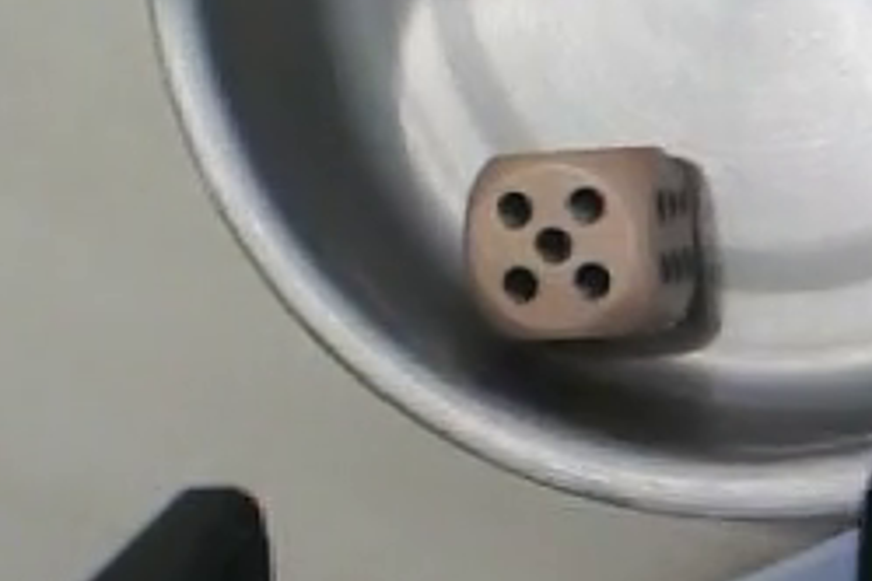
[request] Tell me if the die would slide into a 9 centimetres opening without touching the sides.
[reply] yes
